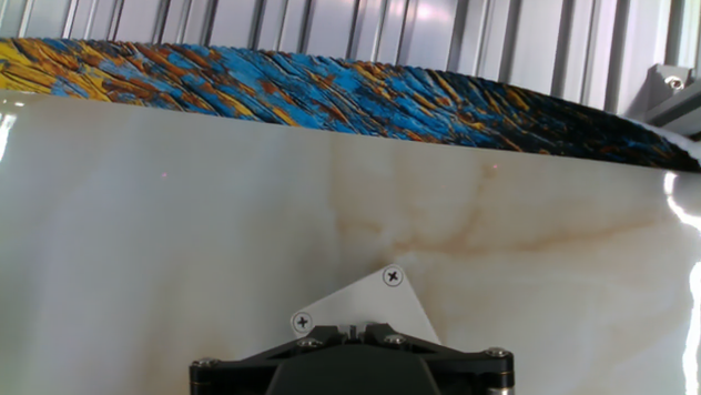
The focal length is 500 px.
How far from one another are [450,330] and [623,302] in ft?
0.41

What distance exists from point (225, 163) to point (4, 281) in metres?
0.20

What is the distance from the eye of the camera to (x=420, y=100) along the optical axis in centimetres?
39.3

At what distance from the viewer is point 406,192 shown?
0.39 metres

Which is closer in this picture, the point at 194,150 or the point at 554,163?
the point at 554,163

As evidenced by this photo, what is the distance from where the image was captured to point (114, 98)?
16.29 inches

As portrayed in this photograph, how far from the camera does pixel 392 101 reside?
15.55 inches

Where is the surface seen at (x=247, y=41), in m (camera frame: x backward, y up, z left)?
(-0.415, 0.128, 0.084)

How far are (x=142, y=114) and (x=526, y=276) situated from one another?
32.6 cm

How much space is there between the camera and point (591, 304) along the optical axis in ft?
1.19

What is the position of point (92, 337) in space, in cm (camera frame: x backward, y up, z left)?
(-39.0, -10.9, 20.0)

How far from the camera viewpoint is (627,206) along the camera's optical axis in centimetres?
36.8

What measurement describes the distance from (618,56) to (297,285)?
0.30 meters

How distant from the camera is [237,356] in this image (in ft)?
1.24

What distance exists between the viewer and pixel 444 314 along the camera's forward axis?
0.37 metres

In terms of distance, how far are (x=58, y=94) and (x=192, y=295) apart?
0.20 m

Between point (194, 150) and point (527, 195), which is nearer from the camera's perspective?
point (527, 195)

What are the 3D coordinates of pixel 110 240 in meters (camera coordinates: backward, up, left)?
(-0.399, -0.034, 0.190)

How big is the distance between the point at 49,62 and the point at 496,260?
1.301ft

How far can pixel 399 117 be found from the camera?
15.47 inches
